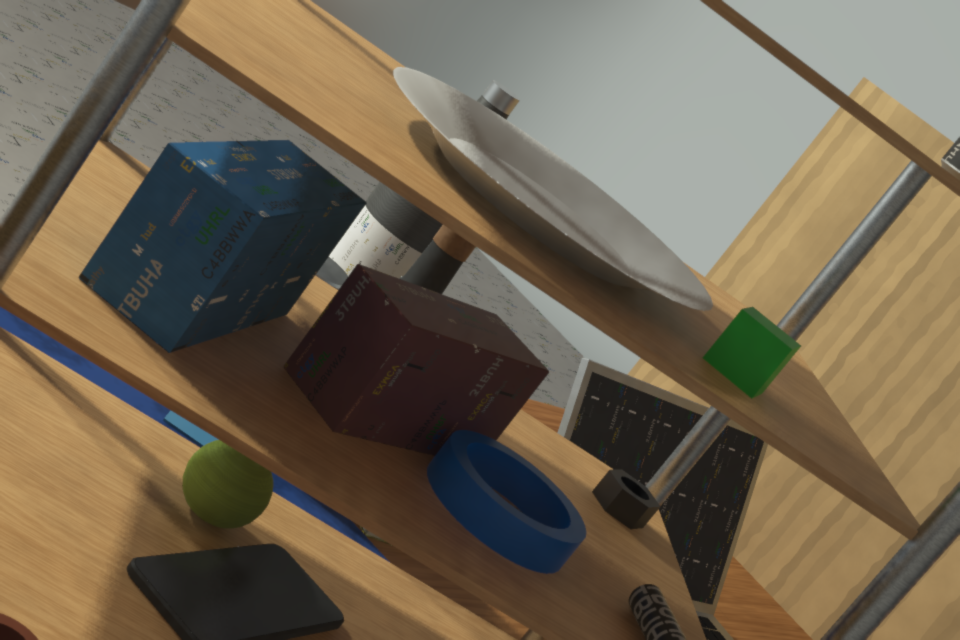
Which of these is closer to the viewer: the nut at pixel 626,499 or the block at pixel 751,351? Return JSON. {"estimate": "block"}
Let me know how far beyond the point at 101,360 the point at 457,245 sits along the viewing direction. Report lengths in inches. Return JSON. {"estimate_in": 15.4}
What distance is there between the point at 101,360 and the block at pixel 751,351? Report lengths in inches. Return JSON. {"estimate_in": 13.4}
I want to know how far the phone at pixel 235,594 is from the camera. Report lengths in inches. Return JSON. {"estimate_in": 38.2}
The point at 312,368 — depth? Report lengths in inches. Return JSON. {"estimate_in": 35.1}
